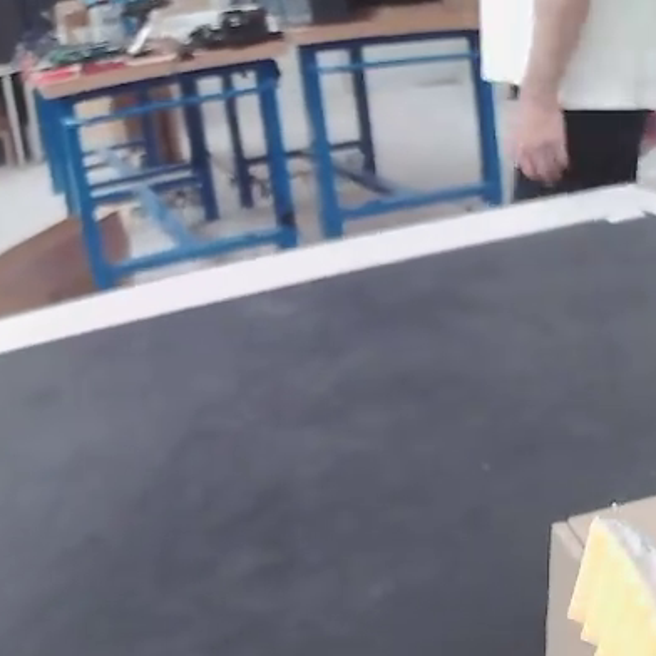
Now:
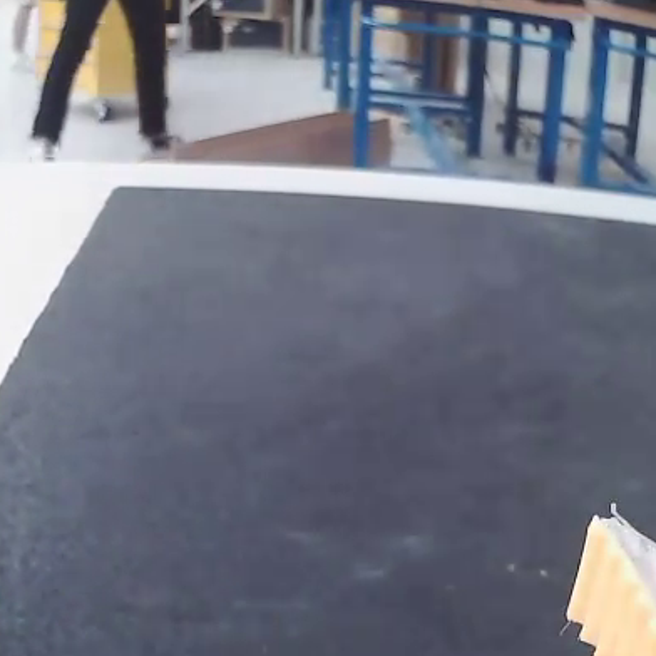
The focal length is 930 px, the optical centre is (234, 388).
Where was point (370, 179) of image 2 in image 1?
[84, 309]
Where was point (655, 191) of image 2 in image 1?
[399, 201]
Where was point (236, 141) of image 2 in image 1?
out of view
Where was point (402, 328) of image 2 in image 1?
[119, 482]
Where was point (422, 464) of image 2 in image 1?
[155, 633]
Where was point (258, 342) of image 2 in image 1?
out of view
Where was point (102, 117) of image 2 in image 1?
out of view
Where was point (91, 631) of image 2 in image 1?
out of view
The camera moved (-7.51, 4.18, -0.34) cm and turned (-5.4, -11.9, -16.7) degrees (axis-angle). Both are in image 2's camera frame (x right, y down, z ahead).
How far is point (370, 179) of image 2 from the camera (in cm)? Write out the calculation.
In image 1: (84, 309)
Lens distortion: too large to triangulate
Estimated depth ≈ 102.0 cm
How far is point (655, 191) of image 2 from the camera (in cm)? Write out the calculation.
In image 1: (399, 201)
Lens distortion: too large to triangulate
Estimated depth ≈ 307.6 cm
